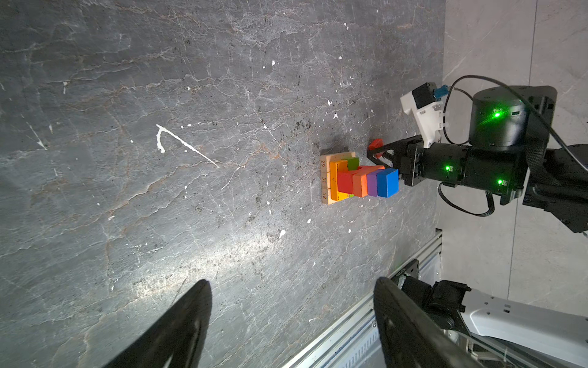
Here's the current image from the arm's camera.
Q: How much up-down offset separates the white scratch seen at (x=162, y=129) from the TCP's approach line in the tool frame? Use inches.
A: Up: 1.4 inches
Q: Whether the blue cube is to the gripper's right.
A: Yep
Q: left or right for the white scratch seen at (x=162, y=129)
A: Left
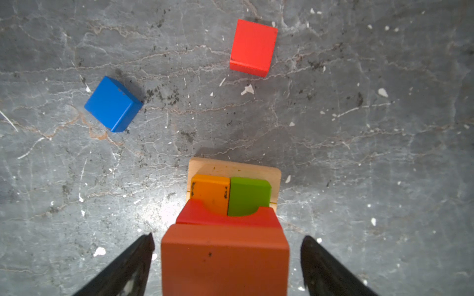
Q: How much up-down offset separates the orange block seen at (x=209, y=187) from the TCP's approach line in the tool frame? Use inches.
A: Up: 0.4 inches
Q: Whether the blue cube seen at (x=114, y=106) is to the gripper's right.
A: Nope
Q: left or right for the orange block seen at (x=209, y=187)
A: Left
